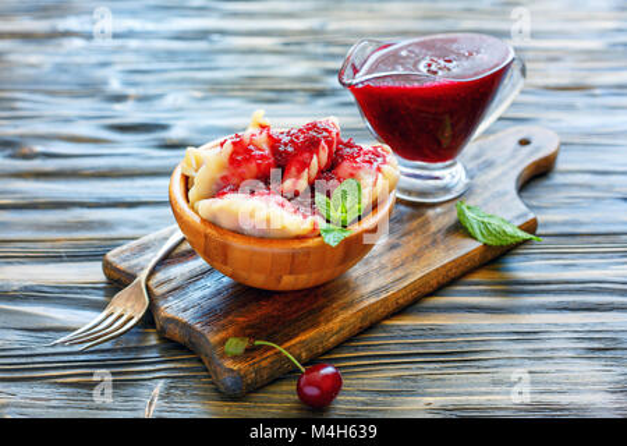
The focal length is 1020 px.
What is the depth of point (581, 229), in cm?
70.7
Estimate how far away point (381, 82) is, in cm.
69.6
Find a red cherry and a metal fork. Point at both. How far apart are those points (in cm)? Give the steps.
Red cherry: at (319, 385), depth: about 55.7 cm
Metal fork: at (121, 305), depth: about 62.1 cm
Offset across the image: about 12.6 cm
Depth offset = 62.1 - 55.7 = 6.4 cm
Straight-line distance = sqrt(offset across the image^2 + depth offset^2) = sqrt(12.6^2 + 6.4^2) = 14.1 cm
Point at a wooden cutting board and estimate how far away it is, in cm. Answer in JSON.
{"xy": [350, 294], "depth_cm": 62.6}
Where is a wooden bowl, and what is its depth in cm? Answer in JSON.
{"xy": [273, 252], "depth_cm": 57.2}
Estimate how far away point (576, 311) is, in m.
0.626
